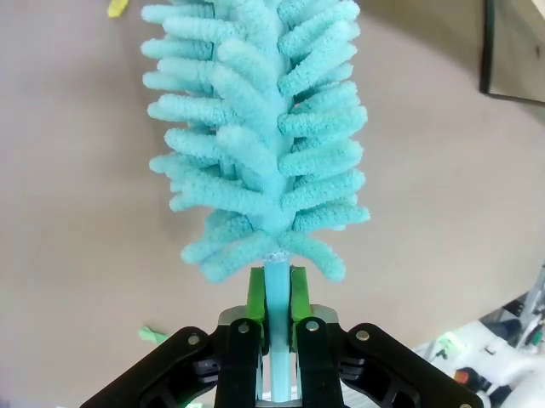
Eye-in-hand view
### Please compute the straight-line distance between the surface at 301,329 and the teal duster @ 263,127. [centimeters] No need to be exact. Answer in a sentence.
The segment joining the surface at 301,329 and the teal duster @ 263,127 has a length of 7 centimeters.

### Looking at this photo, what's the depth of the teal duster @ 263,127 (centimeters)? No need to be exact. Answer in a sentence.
The distance between the lens and the teal duster @ 263,127 is 9 centimeters.

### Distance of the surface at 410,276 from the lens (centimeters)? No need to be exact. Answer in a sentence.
Seen from the camera, the surface at 410,276 lies at a depth of 36 centimeters.

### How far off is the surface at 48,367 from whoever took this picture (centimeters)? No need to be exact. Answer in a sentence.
In camera coordinates, the surface at 48,367 has a depth of 21 centimeters.

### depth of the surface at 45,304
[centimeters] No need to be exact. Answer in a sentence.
The estimated depth of the surface at 45,304 from the camera is 20 centimeters.

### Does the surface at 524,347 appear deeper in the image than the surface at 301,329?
Yes

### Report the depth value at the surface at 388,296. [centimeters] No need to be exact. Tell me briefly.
The depth of the surface at 388,296 is 36 centimeters.

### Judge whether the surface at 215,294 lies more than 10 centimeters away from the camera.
Yes

